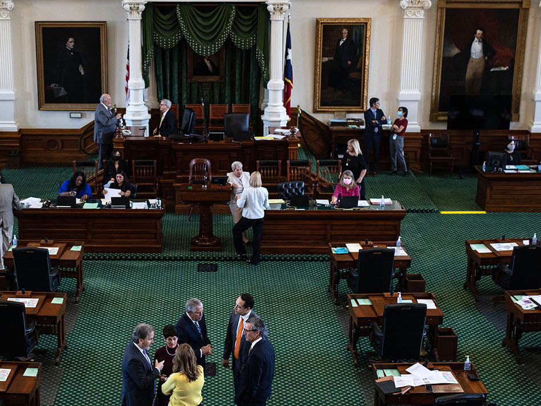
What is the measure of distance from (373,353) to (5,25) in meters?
10.6

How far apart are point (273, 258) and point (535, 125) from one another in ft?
24.5

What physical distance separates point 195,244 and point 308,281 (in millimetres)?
1982

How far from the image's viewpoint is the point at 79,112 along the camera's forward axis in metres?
18.1

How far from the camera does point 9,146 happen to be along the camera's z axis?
17900 mm

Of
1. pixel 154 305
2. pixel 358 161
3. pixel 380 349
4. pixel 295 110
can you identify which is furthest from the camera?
pixel 295 110

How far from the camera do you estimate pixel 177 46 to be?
1755 cm

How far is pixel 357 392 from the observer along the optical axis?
32.6ft

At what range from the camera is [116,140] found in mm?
15913

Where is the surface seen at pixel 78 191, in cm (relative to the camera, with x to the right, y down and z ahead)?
(-298, -17, 1376)

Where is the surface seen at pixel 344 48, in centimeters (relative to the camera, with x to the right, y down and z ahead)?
(147, -310, 1813)

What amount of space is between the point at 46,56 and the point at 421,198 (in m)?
7.89

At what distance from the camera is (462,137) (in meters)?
18.5

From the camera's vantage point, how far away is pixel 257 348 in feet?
25.5

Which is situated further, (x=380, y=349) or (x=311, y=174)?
(x=311, y=174)

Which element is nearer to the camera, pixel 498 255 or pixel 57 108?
pixel 498 255

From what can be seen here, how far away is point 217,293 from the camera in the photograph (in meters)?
12.3

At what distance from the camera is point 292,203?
13.6 metres

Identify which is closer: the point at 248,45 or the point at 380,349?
the point at 380,349

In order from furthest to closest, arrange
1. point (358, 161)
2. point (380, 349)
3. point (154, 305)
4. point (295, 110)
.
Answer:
1. point (295, 110)
2. point (358, 161)
3. point (154, 305)
4. point (380, 349)

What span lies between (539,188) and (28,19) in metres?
10.2

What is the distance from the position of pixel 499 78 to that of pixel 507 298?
851 cm

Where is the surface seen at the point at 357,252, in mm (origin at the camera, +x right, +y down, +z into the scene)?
(1139, 648, 12018)
